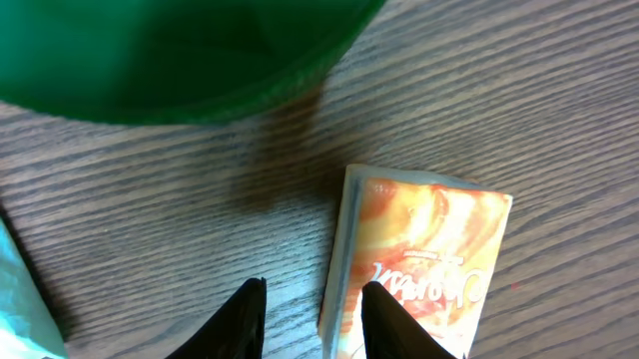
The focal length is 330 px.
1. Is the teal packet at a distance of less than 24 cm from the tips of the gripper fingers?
Yes
